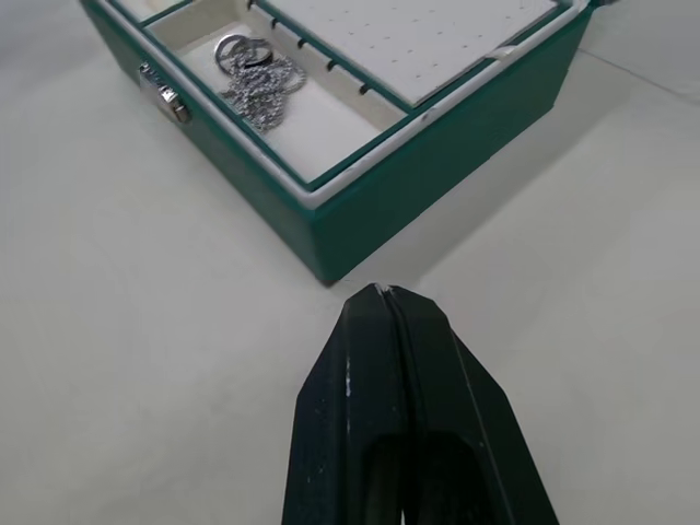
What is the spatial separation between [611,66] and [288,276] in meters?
0.217

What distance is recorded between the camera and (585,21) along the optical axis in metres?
0.191

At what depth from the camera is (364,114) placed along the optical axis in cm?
20.1

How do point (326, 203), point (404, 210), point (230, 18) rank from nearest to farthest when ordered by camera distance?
1. point (326, 203)
2. point (404, 210)
3. point (230, 18)

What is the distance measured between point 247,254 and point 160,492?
105 mm

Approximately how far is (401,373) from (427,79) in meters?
0.138

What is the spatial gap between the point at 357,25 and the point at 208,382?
0.172 m

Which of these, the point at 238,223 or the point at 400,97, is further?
the point at 238,223

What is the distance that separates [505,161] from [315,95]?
0.106 meters

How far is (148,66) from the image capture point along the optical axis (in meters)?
0.203

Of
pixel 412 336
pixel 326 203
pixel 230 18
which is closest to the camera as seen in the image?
pixel 412 336

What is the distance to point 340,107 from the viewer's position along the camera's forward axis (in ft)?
0.727

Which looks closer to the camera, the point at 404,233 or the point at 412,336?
the point at 412,336

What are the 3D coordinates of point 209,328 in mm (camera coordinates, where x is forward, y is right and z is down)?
(192, -63, 31)

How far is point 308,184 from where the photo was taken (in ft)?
0.506

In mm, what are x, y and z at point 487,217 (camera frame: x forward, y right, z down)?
(207, 66, -21)

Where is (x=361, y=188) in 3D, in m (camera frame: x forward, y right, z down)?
(0.162, 0.004, -0.027)

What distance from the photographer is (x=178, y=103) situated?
0.648 feet

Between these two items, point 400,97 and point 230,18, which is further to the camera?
point 230,18

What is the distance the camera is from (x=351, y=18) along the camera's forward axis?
0.198 meters

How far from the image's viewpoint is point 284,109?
0.745 ft

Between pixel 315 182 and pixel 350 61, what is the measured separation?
67 mm

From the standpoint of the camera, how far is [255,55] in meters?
0.237
